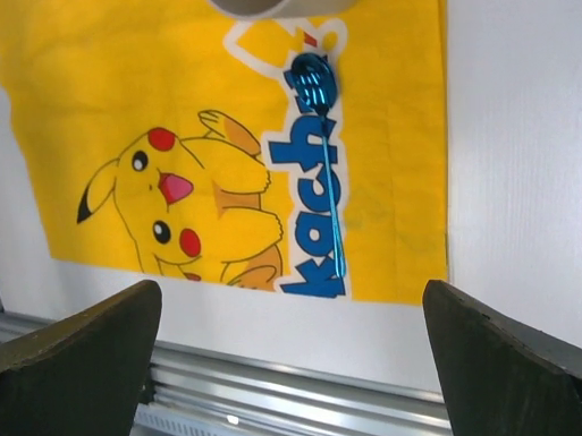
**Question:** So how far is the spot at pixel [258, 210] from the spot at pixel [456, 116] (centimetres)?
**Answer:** 20.9 cm

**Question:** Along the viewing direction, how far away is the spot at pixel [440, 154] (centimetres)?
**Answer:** 35.5 cm

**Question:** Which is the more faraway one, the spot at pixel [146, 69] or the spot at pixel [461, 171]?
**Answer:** The spot at pixel [146, 69]

